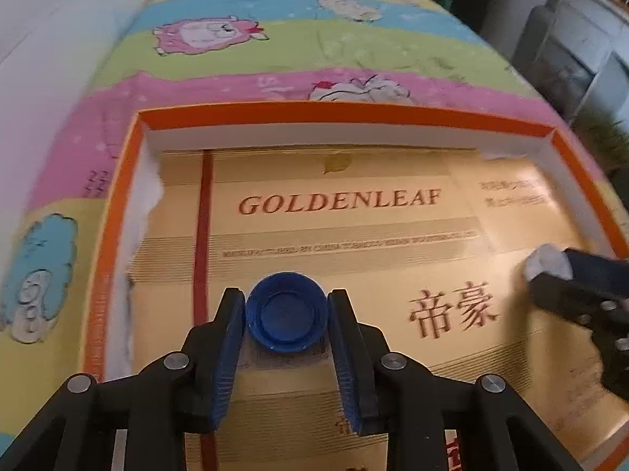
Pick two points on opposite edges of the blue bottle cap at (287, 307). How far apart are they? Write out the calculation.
Real span ≈ 3.1 cm
Opposite edges: (287, 271), (287, 354)
Span in the image = 354 − 271 = 83 px
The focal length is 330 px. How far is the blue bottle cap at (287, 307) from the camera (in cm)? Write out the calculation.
Depth = focal length × real span / span in the image = 330 × 3.1 / 83 = 12.3 cm
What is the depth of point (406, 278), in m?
0.144
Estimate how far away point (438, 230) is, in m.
0.164
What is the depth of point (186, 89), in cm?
23.3
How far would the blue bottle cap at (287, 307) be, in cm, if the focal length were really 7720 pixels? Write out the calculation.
Depth = focal length × real span / span in the image = 7720 × 3.1 / 83 = 288.3 cm
